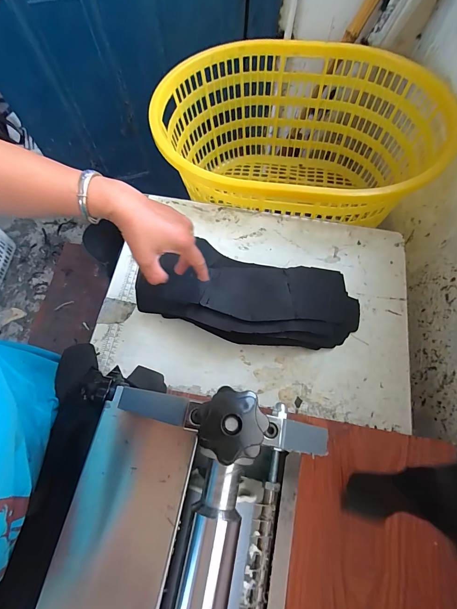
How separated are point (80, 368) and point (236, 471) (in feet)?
1.184

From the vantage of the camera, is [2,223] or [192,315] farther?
[2,223]

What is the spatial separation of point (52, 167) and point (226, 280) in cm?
27.7

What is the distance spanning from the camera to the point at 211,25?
2.715 ft

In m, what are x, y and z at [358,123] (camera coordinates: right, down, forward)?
(0.350, -0.487, 0.802)

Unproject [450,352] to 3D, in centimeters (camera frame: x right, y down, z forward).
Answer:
(39.2, 8.4, 53.8)

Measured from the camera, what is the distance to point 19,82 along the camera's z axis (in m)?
0.854

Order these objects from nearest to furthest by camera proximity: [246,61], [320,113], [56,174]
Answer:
[56,174] < [246,61] < [320,113]

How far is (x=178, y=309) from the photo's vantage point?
1.647 ft

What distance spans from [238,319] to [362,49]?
2.301 feet

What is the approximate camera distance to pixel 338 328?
0.518 m

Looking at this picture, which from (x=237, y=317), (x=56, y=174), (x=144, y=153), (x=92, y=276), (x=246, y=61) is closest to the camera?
(x=56, y=174)

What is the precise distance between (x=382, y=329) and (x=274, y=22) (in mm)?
923

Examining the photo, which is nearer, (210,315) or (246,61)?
(210,315)

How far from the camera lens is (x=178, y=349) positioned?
53.9 cm

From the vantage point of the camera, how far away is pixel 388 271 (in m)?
0.578

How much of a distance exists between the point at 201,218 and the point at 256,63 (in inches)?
18.55

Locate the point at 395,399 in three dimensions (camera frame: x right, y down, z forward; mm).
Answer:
(272, 154, 501)

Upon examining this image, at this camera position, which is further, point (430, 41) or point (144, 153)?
point (144, 153)

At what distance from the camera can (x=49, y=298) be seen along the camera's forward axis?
4.388 feet

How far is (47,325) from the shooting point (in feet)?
4.224

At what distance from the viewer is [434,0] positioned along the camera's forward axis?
0.705 metres

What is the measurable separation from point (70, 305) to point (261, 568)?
4.121 ft
